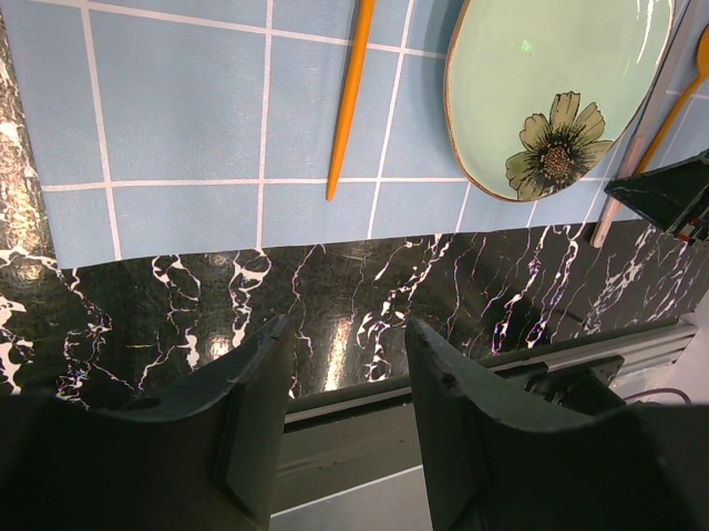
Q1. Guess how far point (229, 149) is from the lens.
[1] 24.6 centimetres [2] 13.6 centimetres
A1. 1

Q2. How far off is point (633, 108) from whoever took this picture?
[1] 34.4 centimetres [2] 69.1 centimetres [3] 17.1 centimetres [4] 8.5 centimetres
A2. 1

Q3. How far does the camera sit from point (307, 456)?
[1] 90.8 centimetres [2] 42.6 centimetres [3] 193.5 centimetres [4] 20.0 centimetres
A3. 2

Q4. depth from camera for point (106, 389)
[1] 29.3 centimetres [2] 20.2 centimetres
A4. 1

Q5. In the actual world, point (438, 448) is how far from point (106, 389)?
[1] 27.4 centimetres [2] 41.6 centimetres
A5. 1

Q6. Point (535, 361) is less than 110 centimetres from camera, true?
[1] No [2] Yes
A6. 2

